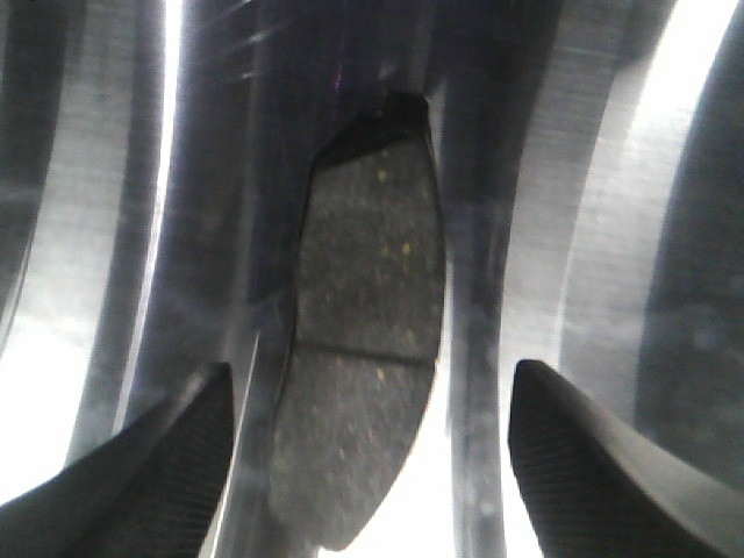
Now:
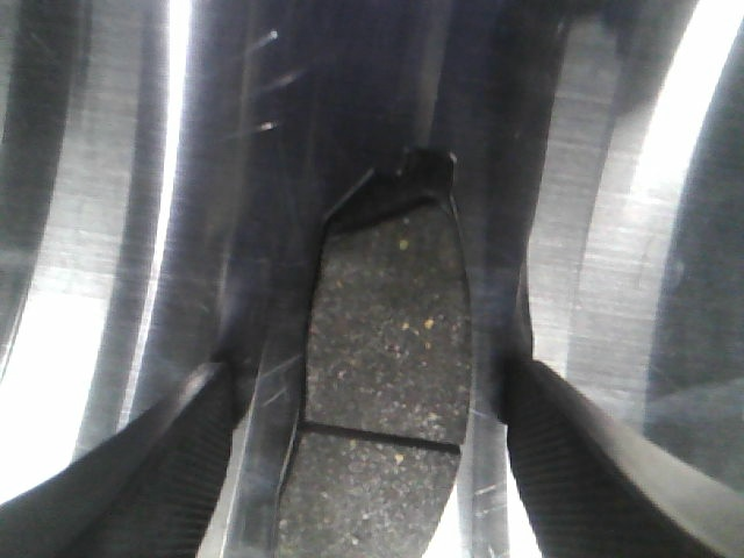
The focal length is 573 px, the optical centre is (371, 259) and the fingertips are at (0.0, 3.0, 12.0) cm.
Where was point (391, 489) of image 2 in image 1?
[374, 404]
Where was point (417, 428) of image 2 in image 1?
[397, 346]
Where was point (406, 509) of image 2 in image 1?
[387, 423]
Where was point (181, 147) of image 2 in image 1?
[181, 89]
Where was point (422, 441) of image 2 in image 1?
[401, 359]
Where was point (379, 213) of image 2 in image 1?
[361, 148]
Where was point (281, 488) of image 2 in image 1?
[276, 406]
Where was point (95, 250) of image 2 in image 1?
[106, 187]
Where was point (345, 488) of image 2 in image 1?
[333, 404]
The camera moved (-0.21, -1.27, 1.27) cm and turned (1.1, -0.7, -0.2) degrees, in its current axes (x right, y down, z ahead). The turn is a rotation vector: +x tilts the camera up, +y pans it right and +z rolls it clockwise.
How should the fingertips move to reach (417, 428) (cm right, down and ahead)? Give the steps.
In image 1: (397, 346)
Lens distortion: small
Without the rotation = (397, 346) rotated by (-1.1, 0.7, 0.2) degrees = (404, 357)
Parallax in y = 357 − 428 = -71 px
Pixels from centre = 357 − 259 = 98 px
Depth = (focal length × move down − pixels from centre × move ahead) ÷ parallax = (573 × (-1.27) − 98 × 1.27) ÷ (-71) = (-727.71 − 124.46) ÷ (-71) = -852.17 ÷ (-71) = 12.0 cm
Right of the camera = (x − centre x) × depth ÷ focal length = (417 − 371) × 12.0 ÷ 573 = 1.0 cm
Down from the camera = (y − centre y) × depth ÷ focal length = (428 − 259) × 12.0 ÷ 573 = 3.5 cm
From the fingertips = (right, down, depth) − fingertips = (1.0, 3.5, 12.0) − (0.0, 3.0, 12.0) = (1.0, 0.5, 0.0) cm
Between the fingers? yes
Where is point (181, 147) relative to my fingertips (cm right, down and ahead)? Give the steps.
In image 1: (181, 89)
Lens distortion: small
Without the rotation = (181, 89) rotated by (-1.1, 0.7, 0.2) degrees = (190, 101)
Parallax in y = 101 − 147 = -46 px
Pixels from centre = 101 − 259 = -158 px
Depth = (focal length × move down − pixels from centre × move ahead) ÷ parallax = (573 × (-1.27) − (-158) × 1.27) ÷ (-46) = (-727.71 − (-200.66)) ÷ (-46) = -527.05 ÷ (-46) = 11.5 cm
Right of the camera = (x − centre x) × depth ÷ focal length = (181 − 371) × 11.5 ÷ 573 = -3.8 cm
Down from the camera = (y − centre y) × depth ÷ focal length = (147 − 259) × 11.5 ÷ 573 = -2.2 cm
From the fingertips = (right, down, depth) − fingertips = (-3.8, -2.2, 11.5) − (0.0, 3.0, 12.0) = (-3.8, -5.2, -0.5) cm
Between the fingers? no
